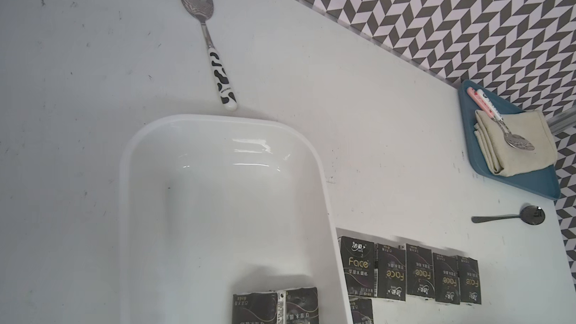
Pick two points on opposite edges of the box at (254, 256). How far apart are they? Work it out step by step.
Real size ≈ 17.5 cm
Endpoints: (120, 258), (340, 256)
Size in pixels = √((340 − 120)² + (258 − 256)²) = 220 px
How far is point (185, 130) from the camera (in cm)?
21.6
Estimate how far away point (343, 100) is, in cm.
39.4
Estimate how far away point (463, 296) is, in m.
0.35
